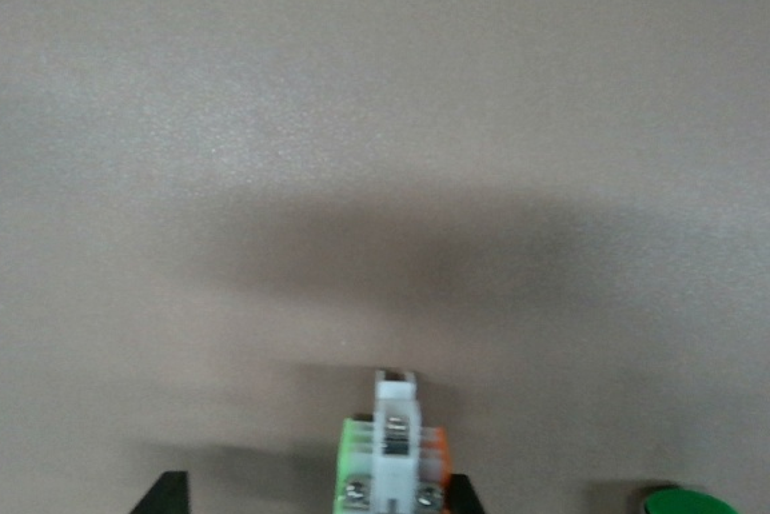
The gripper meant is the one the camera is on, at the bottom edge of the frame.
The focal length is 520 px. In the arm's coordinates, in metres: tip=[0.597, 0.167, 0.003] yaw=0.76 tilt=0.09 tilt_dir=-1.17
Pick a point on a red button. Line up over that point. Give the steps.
Red button: pixel (389, 503)
Spot straight below the gripper: (317, 494)
Error right in the image ≈ 0.022 m
Error up in the image ≈ 0.015 m
Image right, in the arm's axes = (cos(yaw), sin(yaw)) = (cos(0.76), sin(0.76)) = (0.725, 0.689)
Image up, in the arm's axes = (-sin(yaw), cos(yaw)) = (-0.689, 0.725)
Move = error right × image right + error up × image up = 0.022 × (0.725, 0.689) + 0.015 × (-0.689, 0.725) = (0.006, 0.026) m
Goal = tip + move = (0.597, 0.167) + (0.006, 0.026) = (0.603, 0.193) m
Length of the move = √(0.006² + 0.026²) = 0.027 m
Lined up to begin with (within 0.02 m)? 0.027 ≥ 0.02, so no
